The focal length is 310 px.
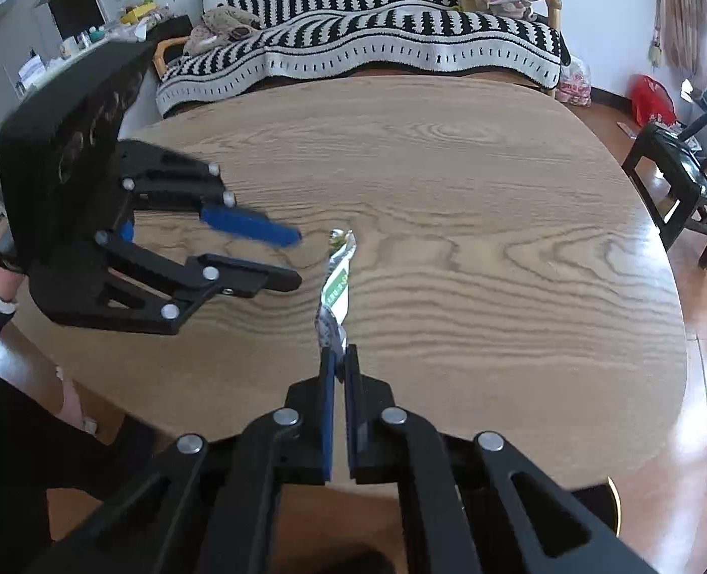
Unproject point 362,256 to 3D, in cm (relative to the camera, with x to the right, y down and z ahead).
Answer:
(0.6, -2.1, 21.1)

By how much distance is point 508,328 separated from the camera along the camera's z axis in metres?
0.163

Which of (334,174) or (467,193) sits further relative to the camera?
(334,174)

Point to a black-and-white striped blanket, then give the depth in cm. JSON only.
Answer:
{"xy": [388, 48], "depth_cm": 78.6}

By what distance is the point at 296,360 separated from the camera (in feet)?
0.571

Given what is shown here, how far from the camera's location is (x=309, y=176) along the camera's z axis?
276 millimetres

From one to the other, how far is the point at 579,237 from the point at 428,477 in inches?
8.71

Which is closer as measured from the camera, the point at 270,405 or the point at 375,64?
the point at 270,405

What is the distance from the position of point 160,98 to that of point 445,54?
120.7cm

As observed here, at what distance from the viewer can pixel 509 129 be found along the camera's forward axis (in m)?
0.285

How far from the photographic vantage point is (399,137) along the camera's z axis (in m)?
0.295

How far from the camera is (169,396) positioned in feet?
0.556

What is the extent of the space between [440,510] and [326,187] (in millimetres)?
254

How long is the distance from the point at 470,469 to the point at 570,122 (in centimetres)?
43.2

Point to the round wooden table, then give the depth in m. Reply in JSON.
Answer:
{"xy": [488, 193], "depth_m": 0.228}

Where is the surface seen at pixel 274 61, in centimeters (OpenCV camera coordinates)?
(-27.2, -80.5, 86.0)

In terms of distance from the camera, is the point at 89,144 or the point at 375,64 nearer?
the point at 89,144

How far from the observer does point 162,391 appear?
0.563ft

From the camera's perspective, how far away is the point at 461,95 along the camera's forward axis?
0.347 m
